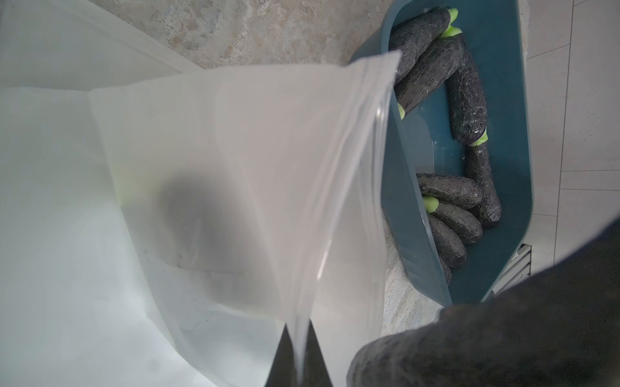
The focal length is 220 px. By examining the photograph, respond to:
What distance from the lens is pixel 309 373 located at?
0.209ft

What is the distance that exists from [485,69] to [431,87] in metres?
0.13

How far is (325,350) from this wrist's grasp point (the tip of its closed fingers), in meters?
0.20

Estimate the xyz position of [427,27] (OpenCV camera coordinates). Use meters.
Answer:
(0.144, -0.188, 0.248)

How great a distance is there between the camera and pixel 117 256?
14.9 cm

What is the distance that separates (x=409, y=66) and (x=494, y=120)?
0.20 metres

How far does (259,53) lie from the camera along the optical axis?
18.8cm

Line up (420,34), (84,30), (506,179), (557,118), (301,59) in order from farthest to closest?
(557,118)
(506,179)
(420,34)
(301,59)
(84,30)

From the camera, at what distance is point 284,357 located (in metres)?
0.07

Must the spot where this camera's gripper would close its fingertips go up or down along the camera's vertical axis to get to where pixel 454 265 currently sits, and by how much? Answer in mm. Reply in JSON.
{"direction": "down", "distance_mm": 38}

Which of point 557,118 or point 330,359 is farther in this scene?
point 557,118

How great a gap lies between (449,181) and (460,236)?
9.1 centimetres

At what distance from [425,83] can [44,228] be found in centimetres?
36.6

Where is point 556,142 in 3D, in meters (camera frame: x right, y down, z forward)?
(0.552, -0.123, 0.469)

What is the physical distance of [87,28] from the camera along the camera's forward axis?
13.6 cm

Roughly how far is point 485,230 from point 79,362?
0.49 meters

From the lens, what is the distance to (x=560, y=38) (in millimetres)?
426

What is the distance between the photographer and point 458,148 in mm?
351

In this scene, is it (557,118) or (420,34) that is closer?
(420,34)

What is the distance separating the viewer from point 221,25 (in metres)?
0.17

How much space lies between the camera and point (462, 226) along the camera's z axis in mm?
319

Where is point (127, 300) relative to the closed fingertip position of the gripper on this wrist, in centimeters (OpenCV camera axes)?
(-12.4, 1.5, 5.9)

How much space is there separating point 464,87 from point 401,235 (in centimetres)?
21.3

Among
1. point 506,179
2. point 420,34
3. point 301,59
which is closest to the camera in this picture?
point 301,59

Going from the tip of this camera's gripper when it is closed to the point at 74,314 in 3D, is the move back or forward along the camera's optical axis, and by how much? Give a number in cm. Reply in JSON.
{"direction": "forward", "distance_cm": 4.8}

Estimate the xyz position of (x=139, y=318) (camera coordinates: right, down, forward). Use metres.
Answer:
(-0.119, 0.080, 0.159)

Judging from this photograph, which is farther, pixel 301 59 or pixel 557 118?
pixel 557 118
